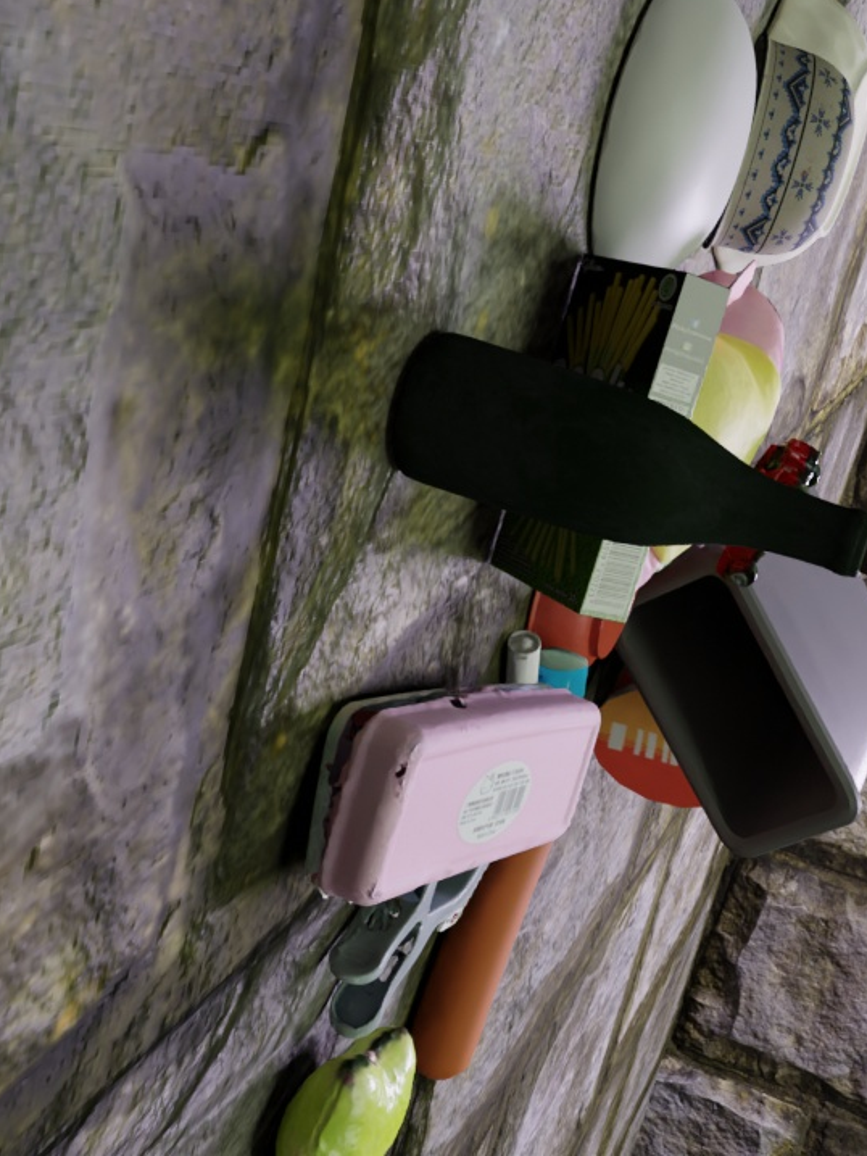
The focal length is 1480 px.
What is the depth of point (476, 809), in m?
0.612
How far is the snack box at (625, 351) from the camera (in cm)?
64.8
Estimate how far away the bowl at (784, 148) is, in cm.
79.5
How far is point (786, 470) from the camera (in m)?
0.803
